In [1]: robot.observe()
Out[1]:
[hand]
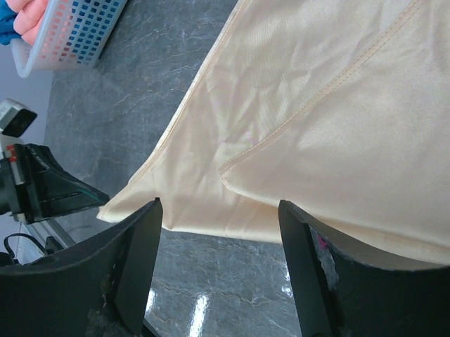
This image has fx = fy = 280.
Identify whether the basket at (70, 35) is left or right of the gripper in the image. left
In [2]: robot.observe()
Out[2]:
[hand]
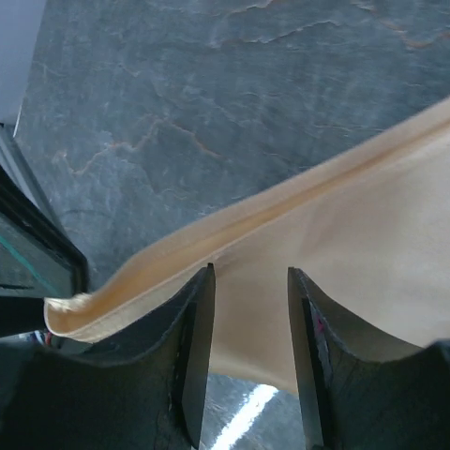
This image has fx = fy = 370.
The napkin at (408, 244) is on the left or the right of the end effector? right
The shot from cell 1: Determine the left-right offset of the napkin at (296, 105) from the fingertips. right 6.6 centimeters
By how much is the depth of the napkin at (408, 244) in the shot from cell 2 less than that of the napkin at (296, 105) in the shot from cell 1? 7.1 centimeters
